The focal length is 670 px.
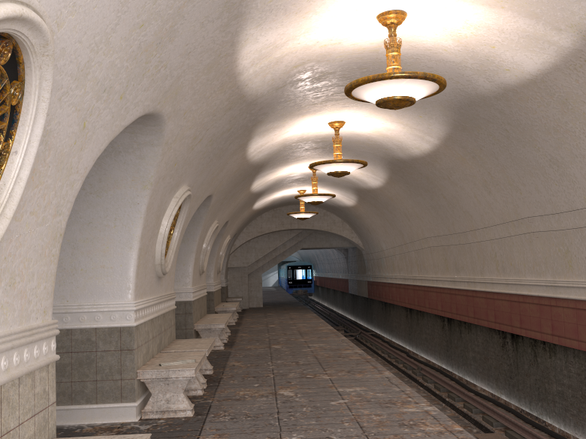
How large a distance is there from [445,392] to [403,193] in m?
4.76

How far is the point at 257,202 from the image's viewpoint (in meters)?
20.4

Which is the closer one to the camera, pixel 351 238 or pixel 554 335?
pixel 554 335

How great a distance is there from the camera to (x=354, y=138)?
12.8m

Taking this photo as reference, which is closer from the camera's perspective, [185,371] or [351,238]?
[185,371]

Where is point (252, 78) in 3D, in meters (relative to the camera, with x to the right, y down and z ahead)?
(-0.44, -1.53, 7.22)

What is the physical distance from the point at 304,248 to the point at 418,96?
22677 millimetres

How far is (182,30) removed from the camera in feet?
15.4

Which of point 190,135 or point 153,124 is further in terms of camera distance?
point 190,135

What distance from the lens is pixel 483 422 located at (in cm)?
1058

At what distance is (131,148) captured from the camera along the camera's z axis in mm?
6365

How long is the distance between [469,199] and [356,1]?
21.9ft

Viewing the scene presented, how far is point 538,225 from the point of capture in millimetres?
9811

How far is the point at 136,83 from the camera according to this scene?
4.63 metres

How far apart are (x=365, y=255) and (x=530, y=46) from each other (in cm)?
1967

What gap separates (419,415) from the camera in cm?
666

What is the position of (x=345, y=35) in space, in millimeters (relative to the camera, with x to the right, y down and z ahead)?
(556, -1957, 7081)

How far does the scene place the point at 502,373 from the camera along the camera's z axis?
39.8 ft

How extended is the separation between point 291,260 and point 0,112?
6207 centimetres

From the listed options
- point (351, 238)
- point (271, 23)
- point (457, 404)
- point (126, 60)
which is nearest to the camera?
point (126, 60)

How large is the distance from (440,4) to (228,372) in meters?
6.13

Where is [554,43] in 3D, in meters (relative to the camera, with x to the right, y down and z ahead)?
(2.54, -1.71, 6.43)

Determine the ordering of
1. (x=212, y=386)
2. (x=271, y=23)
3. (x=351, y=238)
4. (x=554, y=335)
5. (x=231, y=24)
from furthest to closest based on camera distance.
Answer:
1. (x=351, y=238)
2. (x=554, y=335)
3. (x=212, y=386)
4. (x=271, y=23)
5. (x=231, y=24)
